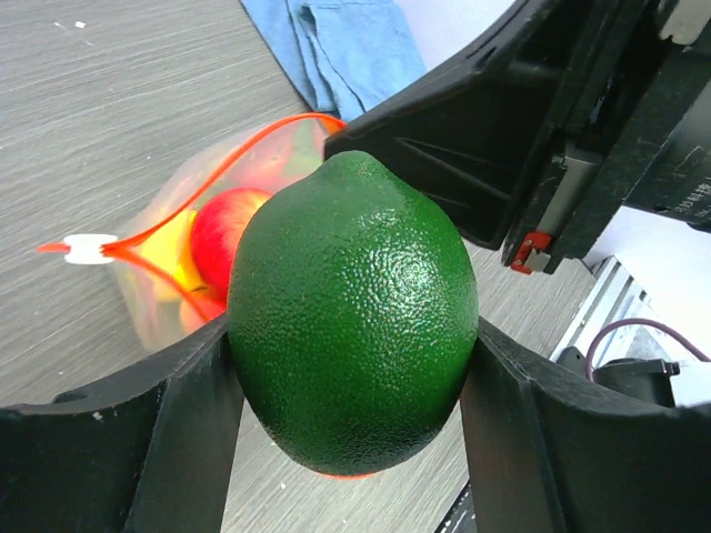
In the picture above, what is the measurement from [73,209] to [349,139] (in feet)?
0.999

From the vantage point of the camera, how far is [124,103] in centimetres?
42.1

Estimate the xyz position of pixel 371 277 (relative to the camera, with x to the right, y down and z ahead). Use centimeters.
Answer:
(0.3, 0.2, 9.5)

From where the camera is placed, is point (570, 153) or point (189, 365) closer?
point (189, 365)

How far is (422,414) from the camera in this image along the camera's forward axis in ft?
0.332

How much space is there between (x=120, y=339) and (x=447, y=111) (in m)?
0.312

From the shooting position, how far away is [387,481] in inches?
15.27

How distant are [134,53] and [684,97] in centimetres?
49.9

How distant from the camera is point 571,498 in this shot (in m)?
0.067

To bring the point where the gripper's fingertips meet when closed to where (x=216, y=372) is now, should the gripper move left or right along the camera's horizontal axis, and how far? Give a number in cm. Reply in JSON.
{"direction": "left", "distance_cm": 3.2}

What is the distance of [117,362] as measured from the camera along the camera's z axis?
1.096ft

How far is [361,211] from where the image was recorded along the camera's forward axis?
101 mm

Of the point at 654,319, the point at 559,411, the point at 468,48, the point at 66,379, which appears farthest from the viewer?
the point at 654,319

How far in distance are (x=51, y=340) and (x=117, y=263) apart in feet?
0.246

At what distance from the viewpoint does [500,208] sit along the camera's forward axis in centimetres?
15.6

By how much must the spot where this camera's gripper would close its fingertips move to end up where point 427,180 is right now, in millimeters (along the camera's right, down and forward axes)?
(29, -50, 16)

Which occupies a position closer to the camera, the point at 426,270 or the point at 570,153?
the point at 426,270

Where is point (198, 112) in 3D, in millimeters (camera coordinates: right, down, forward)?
(-164, -163, 453)

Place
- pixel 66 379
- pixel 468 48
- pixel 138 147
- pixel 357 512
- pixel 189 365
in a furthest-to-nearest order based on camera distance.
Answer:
pixel 138 147
pixel 357 512
pixel 66 379
pixel 468 48
pixel 189 365

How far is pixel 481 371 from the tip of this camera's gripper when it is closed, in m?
0.054

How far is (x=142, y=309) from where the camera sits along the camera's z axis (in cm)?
35.5

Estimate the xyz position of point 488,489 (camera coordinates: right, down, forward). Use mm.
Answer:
(31, 52, 102)

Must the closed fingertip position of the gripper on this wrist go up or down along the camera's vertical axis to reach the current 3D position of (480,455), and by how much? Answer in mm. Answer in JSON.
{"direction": "down", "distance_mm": 30}

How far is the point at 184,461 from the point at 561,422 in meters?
0.072

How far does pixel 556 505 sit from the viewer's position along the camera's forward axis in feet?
0.234

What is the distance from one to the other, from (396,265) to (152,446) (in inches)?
2.29

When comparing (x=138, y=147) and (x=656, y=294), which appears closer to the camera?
(x=138, y=147)
